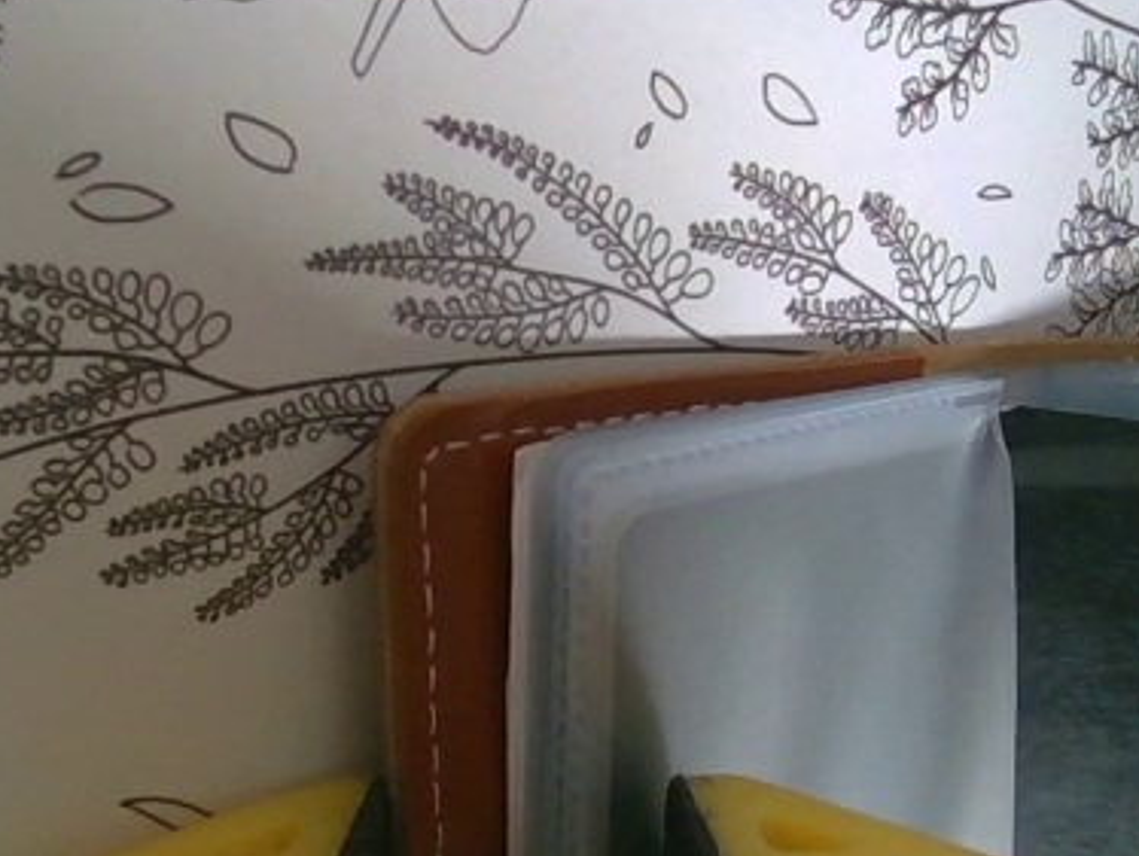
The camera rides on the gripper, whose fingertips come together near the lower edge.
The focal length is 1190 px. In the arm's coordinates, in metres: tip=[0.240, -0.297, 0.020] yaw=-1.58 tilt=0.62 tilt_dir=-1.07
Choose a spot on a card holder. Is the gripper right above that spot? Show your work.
Card holder: at (449, 671)
Going straight down, the gripper lands at: (532, 829)
Error right in the picture: about -0.009 m
Error up in the picture: about 0.017 m
Picture right, in the arm's axes = (cos(yaw), sin(yaw)) = (cos(-1.58), sin(-1.58)) = (-0.009, -1.000)
Picture up, in the arm's axes = (-sin(yaw), cos(yaw)) = (1.000, -0.009)
Move = error right * picture right + error up * picture up = -0.009 * (-0.009, -1.000) + 0.017 * (1.000, -0.009) = (0.017, 0.009) m
Target = tip + move = (0.240, -0.297) + (0.017, 0.009) = (0.257, -0.288) m
Length of the move = sqrt(0.017^2 + 0.009^2) = 0.019 m
Lined up (within 0.02 m)? 0.019 < 0.02, so yes
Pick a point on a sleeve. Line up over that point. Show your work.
Sleeve: at (744, 577)
Going straight down, the gripper lands at: (532, 829)
Error right in the picture: about 0.018 m
Error up in the picture: about 0.018 m
Picture right, in the arm's axes = (cos(yaw), sin(yaw)) = (cos(-1.58), sin(-1.58)) = (-0.009, -1.000)
Picture up, in the arm's axes = (-sin(yaw), cos(yaw)) = (1.000, -0.009)
Move = error right * picture right + error up * picture up = 0.018 * (-0.009, -1.000) + 0.018 * (1.000, -0.009) = (0.018, -0.018) m
Target = tip + move = (0.240, -0.297) + (0.018, -0.018) = (0.258, -0.315) m
Length of the move = sqrt(0.018^2 + (-0.018)^2) = 0.025 m
Lined up before moving (within 0.02 m)? 0.025 >= 0.02, so no
